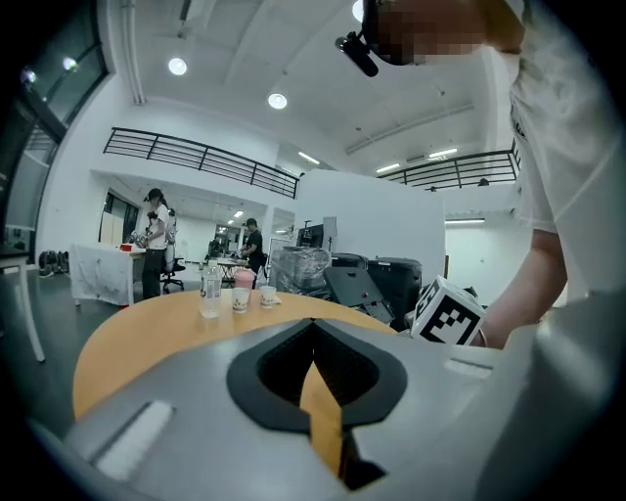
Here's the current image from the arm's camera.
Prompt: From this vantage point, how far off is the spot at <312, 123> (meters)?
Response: 4.75 m

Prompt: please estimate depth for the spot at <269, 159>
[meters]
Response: 4.42 m

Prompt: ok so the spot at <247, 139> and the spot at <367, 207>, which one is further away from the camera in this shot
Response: the spot at <247, 139>

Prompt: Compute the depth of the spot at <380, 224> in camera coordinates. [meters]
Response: 2.38 m

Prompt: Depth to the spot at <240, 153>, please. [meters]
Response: 3.74 m

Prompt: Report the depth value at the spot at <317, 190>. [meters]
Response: 3.93 m

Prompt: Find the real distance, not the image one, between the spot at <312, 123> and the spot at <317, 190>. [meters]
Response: 3.34 m

